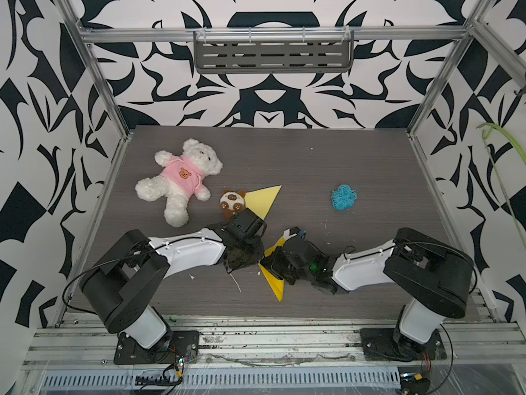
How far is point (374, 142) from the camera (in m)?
1.263
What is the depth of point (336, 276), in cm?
64.3
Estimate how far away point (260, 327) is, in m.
0.791
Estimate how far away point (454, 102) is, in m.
1.037
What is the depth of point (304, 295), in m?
0.834
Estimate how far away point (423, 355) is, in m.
0.738
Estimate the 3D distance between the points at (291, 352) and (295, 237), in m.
0.286
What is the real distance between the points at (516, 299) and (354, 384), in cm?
48.5
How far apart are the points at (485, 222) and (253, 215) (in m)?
0.703
